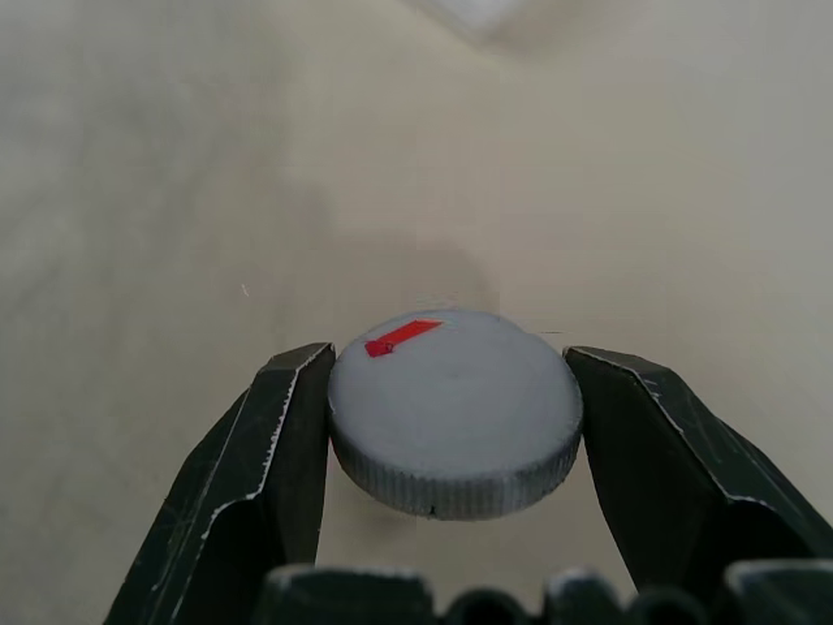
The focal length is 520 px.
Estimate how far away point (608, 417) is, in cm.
8.2
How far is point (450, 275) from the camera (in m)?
0.130
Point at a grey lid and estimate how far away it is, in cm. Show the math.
Pixel: (454, 410)
Edges: (329, 414), (582, 414)
Size in pixels = 582 - 329 = 253 px
Real size ~ 4.1 cm
Depth = focal length * real size / size in pixels = 520 * 4.1 / 253 = 8.4 cm
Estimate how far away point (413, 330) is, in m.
0.101
